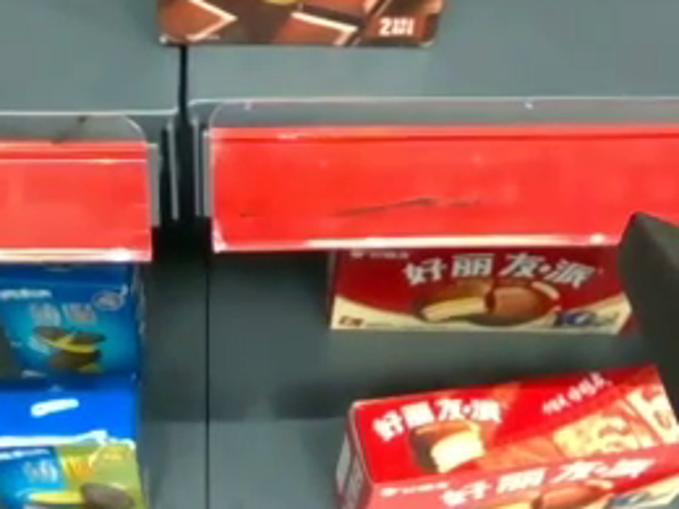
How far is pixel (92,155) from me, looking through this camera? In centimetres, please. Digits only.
25

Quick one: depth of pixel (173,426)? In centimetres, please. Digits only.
64

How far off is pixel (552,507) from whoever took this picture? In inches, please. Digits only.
24

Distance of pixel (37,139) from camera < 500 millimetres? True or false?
true

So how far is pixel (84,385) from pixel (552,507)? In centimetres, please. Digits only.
33

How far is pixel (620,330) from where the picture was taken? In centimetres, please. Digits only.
72

